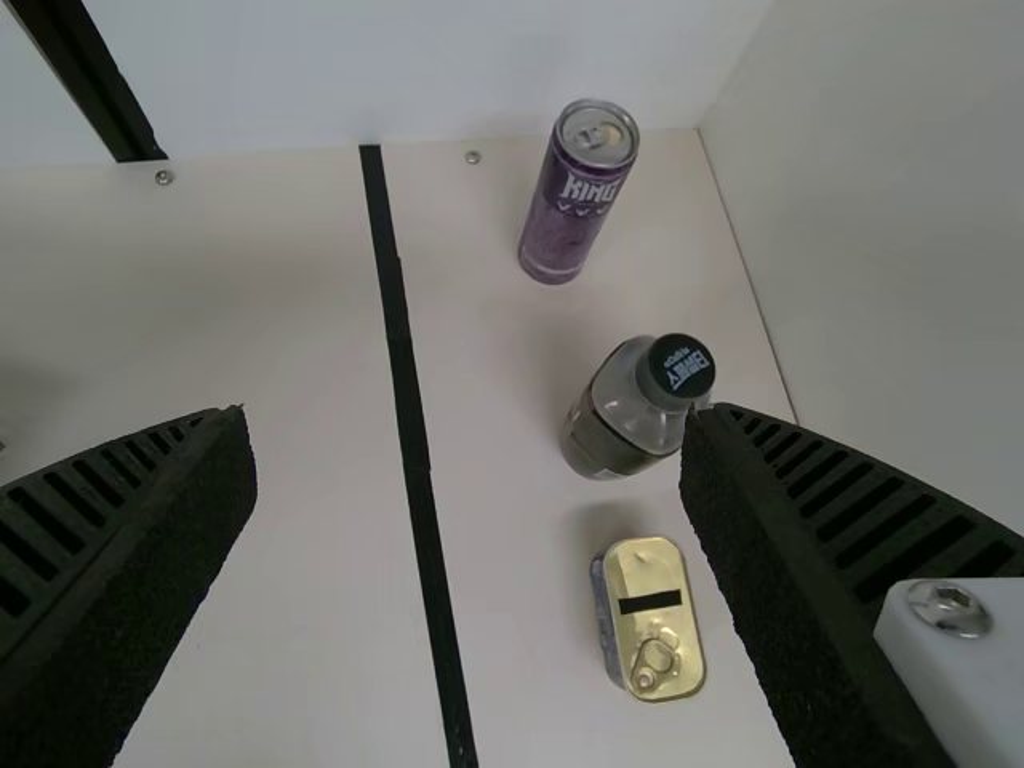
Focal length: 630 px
How wide is the purple can where the fingers would close on it?
Answer: approximately 53 millimetres
